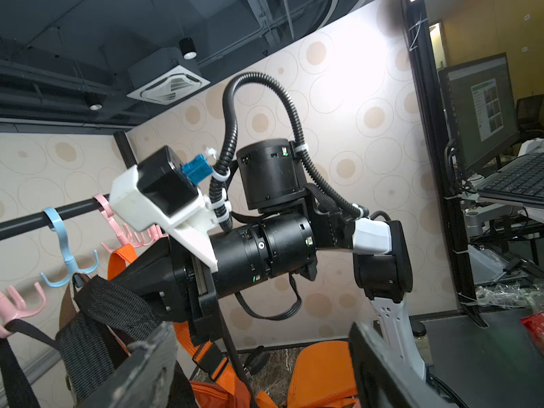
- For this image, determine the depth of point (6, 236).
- 9.7 inches.
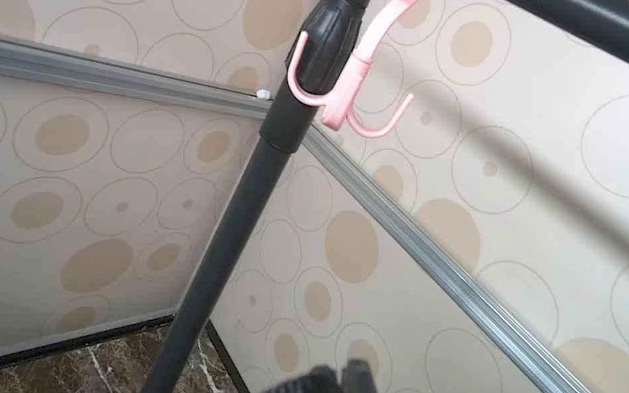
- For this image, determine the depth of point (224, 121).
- 28.1 inches.
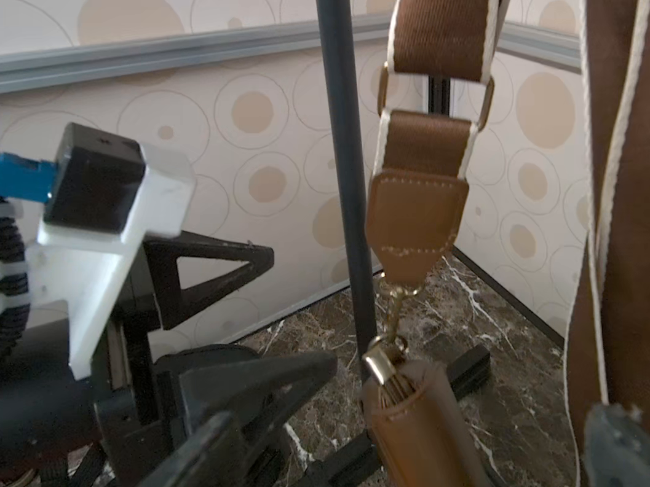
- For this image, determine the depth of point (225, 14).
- 21.0 inches.
